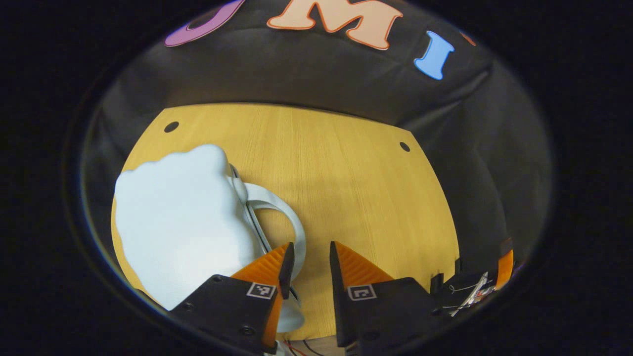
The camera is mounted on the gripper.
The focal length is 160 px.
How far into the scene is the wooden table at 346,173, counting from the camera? 395 mm
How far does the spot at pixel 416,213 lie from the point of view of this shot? 388 mm
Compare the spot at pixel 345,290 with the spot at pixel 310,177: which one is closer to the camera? the spot at pixel 345,290
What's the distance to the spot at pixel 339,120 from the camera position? 516 mm
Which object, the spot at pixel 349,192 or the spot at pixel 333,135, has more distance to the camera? the spot at pixel 333,135
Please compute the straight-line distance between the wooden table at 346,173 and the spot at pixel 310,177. 97 mm
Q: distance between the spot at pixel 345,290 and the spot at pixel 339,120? 547 mm
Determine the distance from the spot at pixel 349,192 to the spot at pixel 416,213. 231 mm
